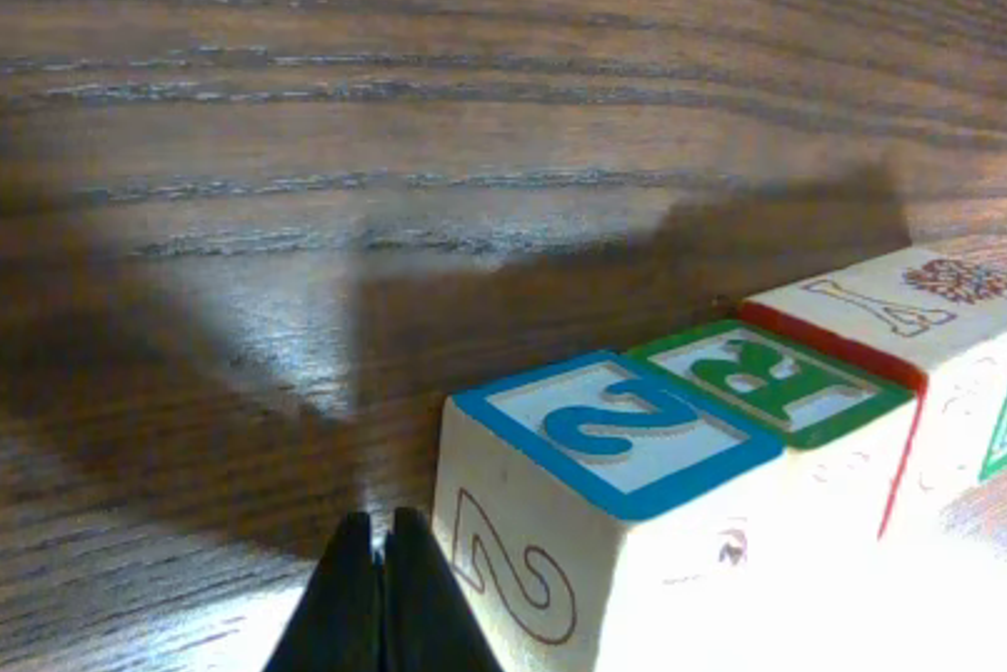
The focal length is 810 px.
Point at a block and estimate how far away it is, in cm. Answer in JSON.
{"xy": [605, 475], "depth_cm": 8.6}
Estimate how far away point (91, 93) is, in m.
0.067
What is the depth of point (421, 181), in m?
0.089
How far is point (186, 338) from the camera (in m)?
0.079
